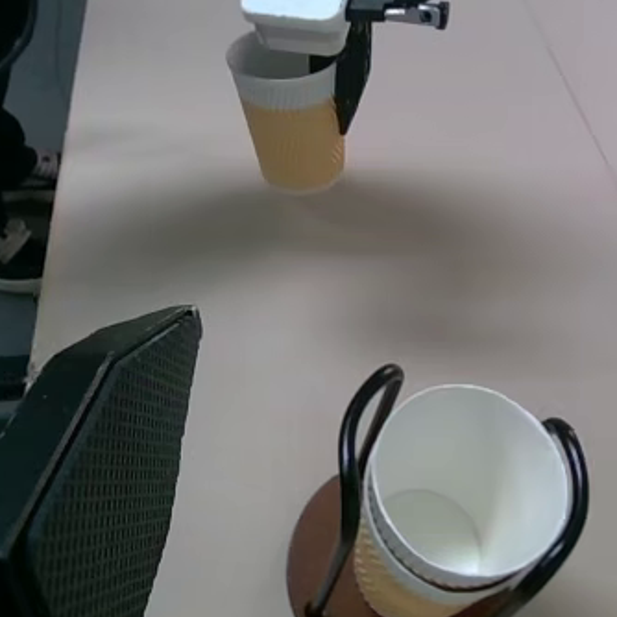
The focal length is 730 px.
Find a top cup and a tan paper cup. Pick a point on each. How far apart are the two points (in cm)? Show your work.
Top cup: pixel (468, 475), depth ≈ 30.4 cm
Tan paper cup: pixel (287, 100), depth ≈ 38.6 cm
Difference in the image plane ≈ 19.4 cm
Depth difference = 38.6 - 30.4 = 8.2 cm
Straight-line distance = √(difference in the image plane² + depth difference²) = √(19.4² + 8.2²) = 21.1 cm
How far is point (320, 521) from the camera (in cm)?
33.9
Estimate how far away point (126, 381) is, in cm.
7.7
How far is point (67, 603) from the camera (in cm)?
6.2
